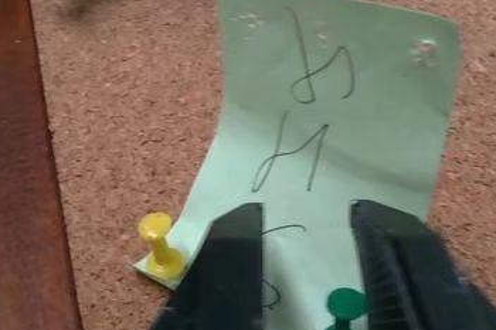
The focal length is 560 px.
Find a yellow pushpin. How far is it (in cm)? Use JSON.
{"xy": [166, 262], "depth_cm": 11.0}
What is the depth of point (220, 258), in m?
0.077
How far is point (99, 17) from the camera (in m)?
0.185
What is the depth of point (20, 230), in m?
0.125
